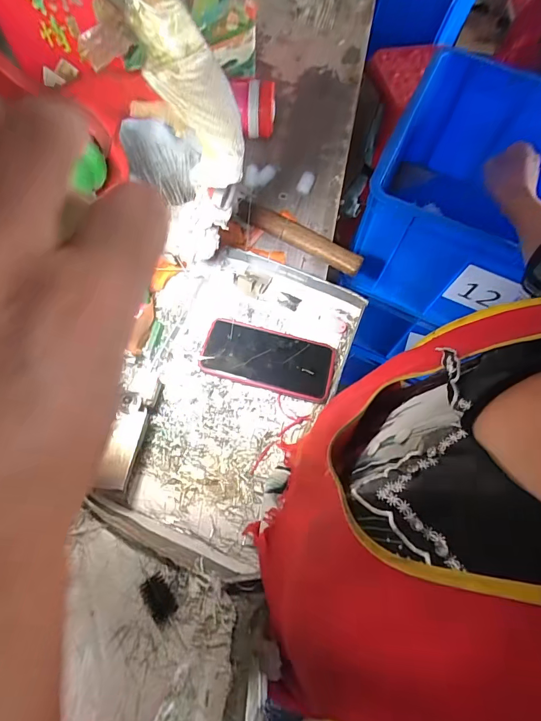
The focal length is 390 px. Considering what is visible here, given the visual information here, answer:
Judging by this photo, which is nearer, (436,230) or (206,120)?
(206,120)

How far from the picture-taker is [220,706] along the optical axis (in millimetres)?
354

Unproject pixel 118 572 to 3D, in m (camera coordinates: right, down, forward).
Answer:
(-0.154, 0.215, 0.394)

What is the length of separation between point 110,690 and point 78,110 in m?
0.501

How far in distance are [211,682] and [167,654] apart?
48 millimetres

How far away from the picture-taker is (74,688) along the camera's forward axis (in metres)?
0.359

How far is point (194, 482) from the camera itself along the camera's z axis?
427mm

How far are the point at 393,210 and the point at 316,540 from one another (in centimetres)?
50.6

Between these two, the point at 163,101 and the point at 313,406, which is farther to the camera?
the point at 313,406

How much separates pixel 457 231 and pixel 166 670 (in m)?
0.654

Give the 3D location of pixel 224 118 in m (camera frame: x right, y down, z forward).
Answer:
(-0.033, -0.173, 0.278)

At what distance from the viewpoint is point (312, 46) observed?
786 millimetres

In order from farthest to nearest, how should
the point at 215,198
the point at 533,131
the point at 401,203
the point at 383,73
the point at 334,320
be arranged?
1. the point at 383,73
2. the point at 533,131
3. the point at 401,203
4. the point at 334,320
5. the point at 215,198

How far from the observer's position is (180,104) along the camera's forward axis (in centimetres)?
27.1

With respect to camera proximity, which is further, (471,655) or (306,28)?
(306,28)

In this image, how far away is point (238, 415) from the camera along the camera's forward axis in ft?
1.514

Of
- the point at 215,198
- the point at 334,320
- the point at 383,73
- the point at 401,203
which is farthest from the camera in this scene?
the point at 383,73

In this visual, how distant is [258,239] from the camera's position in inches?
22.41

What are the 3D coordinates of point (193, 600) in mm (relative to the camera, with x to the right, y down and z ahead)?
(-75, 235, 381)

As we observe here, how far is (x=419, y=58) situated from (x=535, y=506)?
1364 mm

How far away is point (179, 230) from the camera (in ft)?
1.344

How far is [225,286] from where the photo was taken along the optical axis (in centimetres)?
52.3

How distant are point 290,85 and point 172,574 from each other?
81.5 centimetres
